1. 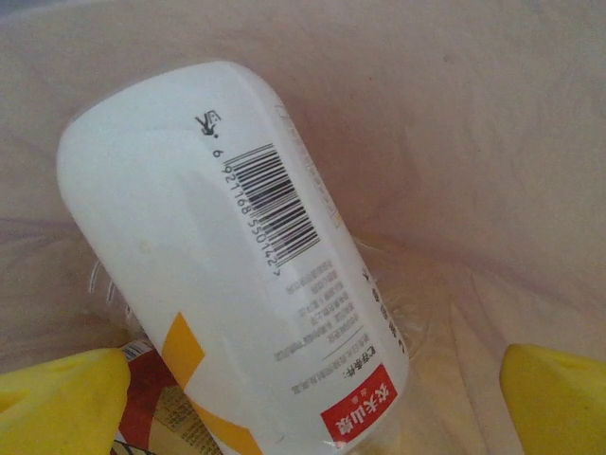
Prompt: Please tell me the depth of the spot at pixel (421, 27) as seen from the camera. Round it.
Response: 3 in.

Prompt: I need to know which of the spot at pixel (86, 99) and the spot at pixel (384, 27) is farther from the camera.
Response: The spot at pixel (86, 99).

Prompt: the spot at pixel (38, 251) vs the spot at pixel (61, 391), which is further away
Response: The spot at pixel (38, 251).

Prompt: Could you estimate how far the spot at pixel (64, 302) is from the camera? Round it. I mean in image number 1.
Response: 9 in.

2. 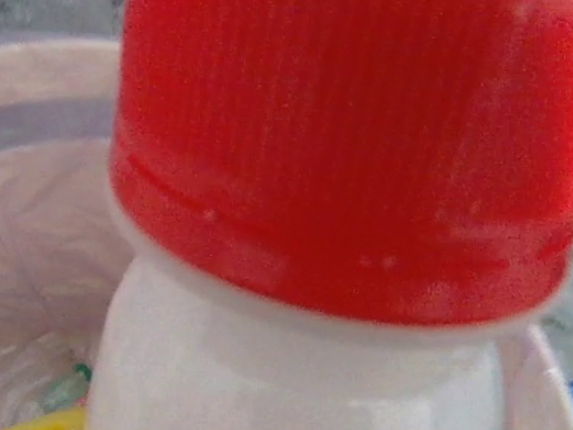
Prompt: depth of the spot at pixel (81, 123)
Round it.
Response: 9 in.

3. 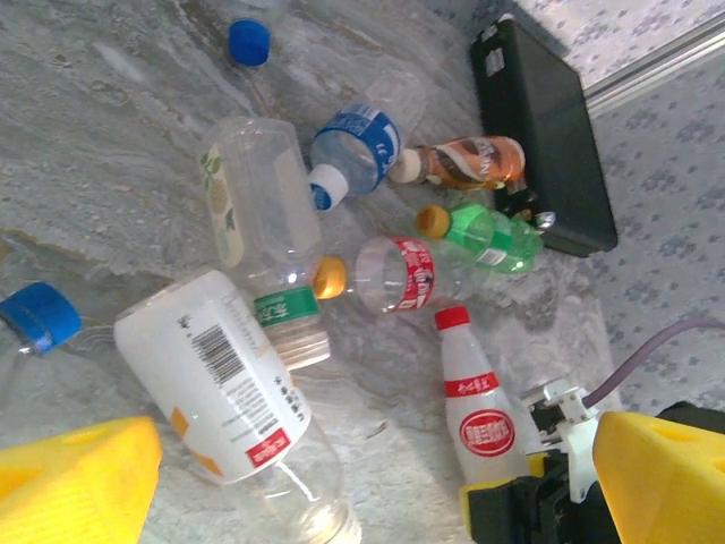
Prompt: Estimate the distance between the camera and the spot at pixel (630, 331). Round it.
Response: 29 in.

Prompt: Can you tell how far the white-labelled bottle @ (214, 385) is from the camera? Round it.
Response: 9 in.

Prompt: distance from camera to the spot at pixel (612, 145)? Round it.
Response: 31 in.

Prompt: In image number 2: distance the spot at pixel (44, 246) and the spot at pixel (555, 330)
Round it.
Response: 17 in.

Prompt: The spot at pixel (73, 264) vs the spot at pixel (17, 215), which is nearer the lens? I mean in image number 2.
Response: The spot at pixel (17, 215).

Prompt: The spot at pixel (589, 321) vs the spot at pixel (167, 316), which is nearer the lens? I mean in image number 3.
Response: The spot at pixel (167, 316).

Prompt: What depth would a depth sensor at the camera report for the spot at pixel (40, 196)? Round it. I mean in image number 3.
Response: 10 in.

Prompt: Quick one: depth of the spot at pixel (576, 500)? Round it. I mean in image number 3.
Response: 12 in.

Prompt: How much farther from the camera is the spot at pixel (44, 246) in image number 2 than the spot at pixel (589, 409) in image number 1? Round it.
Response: 9 in.

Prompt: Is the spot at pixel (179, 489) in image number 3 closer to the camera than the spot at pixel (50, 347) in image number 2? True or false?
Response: True.

